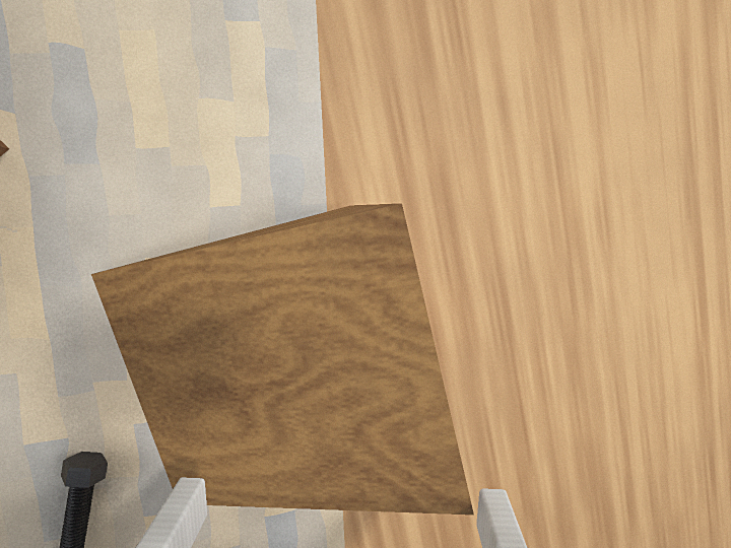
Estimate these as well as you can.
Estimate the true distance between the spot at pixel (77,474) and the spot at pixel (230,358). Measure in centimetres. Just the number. 6.8
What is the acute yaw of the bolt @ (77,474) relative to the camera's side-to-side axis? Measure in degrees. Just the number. 78
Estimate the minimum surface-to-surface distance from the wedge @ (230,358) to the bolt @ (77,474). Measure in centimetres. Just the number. 1.6
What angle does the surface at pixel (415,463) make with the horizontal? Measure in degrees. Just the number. 33
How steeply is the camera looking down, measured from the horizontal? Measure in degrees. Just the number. 74
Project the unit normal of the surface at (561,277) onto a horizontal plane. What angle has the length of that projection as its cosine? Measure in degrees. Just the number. 90
